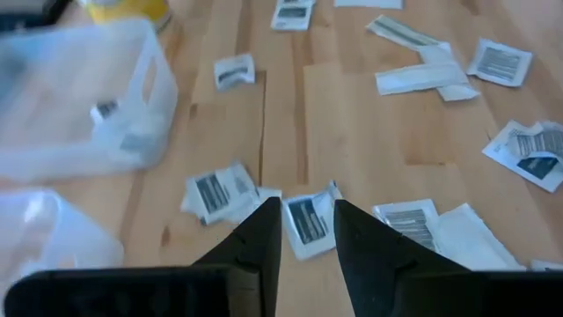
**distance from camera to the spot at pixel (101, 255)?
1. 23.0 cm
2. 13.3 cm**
1

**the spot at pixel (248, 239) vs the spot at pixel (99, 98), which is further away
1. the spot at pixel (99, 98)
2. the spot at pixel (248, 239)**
1

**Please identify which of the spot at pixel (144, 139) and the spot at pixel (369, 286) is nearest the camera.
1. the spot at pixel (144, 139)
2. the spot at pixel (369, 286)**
2

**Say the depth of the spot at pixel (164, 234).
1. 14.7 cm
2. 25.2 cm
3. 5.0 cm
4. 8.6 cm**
2

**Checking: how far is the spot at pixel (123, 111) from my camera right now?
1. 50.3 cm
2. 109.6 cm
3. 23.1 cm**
3

